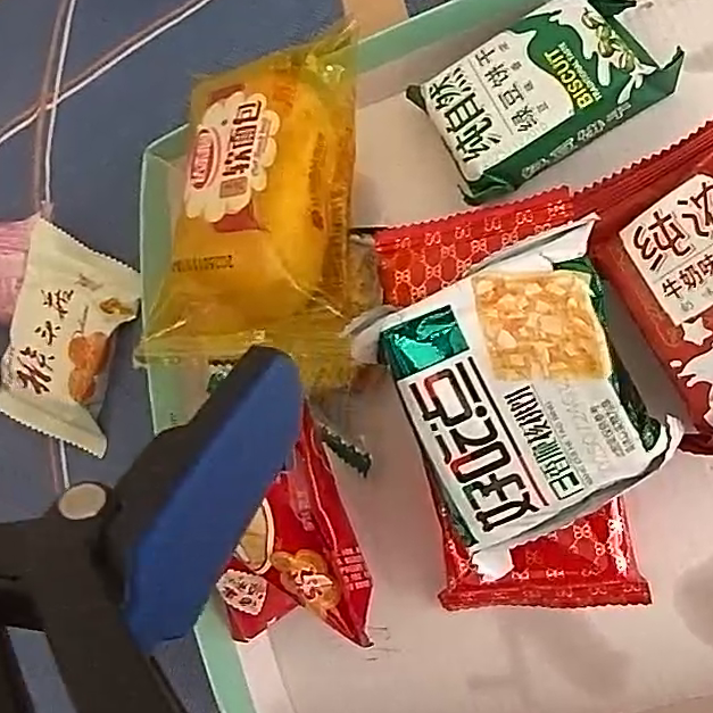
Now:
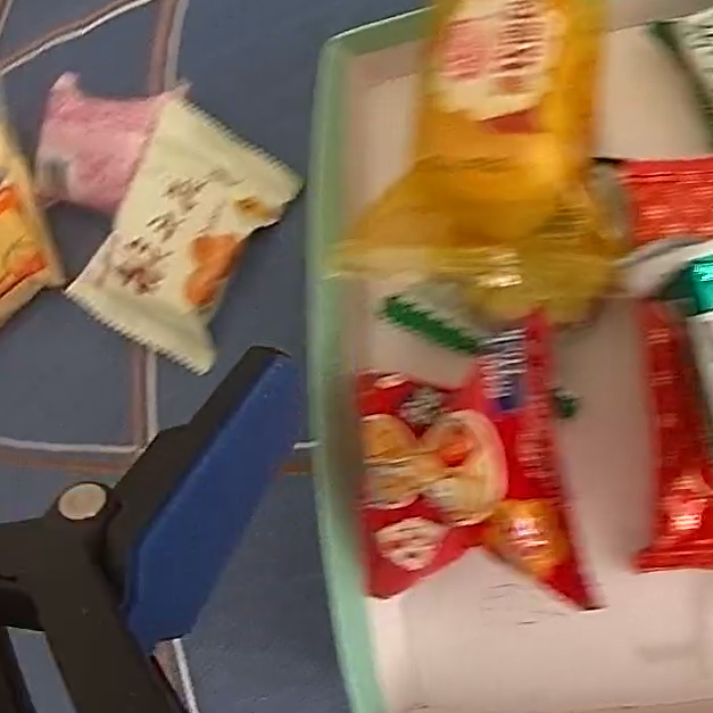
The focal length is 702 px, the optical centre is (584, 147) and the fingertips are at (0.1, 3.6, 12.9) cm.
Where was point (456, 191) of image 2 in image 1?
[206, 287]
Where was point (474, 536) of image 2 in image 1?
[277, 584]
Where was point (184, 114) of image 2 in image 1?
[50, 231]
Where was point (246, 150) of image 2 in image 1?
[99, 258]
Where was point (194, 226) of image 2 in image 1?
[69, 330]
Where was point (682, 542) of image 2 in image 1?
[463, 585]
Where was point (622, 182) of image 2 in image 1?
[375, 251]
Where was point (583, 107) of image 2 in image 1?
[329, 187]
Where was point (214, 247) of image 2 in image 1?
[87, 346]
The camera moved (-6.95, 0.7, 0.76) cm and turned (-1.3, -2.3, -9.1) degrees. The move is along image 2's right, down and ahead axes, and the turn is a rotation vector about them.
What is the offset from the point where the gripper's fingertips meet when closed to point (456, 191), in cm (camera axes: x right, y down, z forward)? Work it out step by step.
In image 1: (206, 287)
Lens distortion: too large to triangulate
Depth by eye ≈ 16.0 cm
Right of the camera = (x − centre x) × depth / focal length = (456 − 584) × 16.0 / 702 = -2.9 cm
Down from the camera = (y − centre y) × depth / focal length = (191 − 147) × 16.0 / 702 = 1.0 cm
From the fingertips = (right, down, depth) − fingertips = (-2.9, 1.0, 16.0) − (0.1, 3.6, 12.9) = (-3.0, -2.6, 3.1) cm
If I closed now, would that point be between the fingertips? no
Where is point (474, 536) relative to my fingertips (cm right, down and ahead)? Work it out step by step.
In image 1: (277, 584)
Lens distortion: too large to triangulate
Depth by eye ≈ 15.0 cm
Right of the camera ≈ -2.7 cm
Down from the camera ≈ 9.4 cm
From the fingertips = (right, down, depth) − fingertips = (-2.7, 9.4, 15.0) − (0.1, 3.6, 12.9) = (-2.8, 5.8, 2.1) cm
If I closed now, would that point be between the fingertips? no
